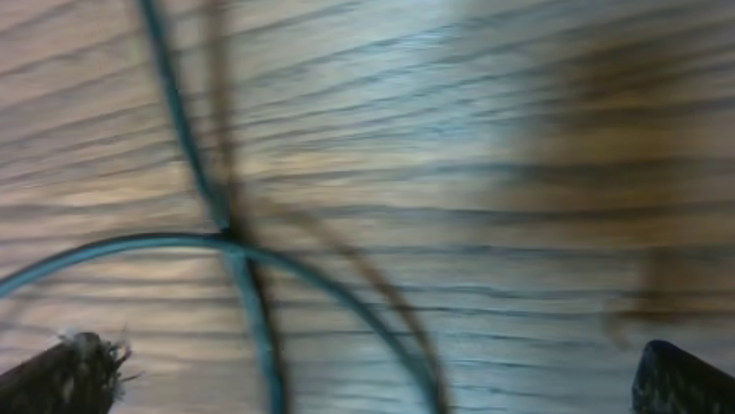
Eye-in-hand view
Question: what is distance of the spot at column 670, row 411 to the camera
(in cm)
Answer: approx. 8.7 centimetres

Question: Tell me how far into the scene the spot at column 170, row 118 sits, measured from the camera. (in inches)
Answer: approx. 4.8 inches

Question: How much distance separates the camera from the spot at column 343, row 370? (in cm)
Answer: approx. 13.1 centimetres

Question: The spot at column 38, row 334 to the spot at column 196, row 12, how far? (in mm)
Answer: approx. 107 millimetres

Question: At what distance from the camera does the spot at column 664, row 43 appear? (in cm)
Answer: approx. 9.0 centimetres

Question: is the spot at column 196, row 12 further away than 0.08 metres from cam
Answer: yes

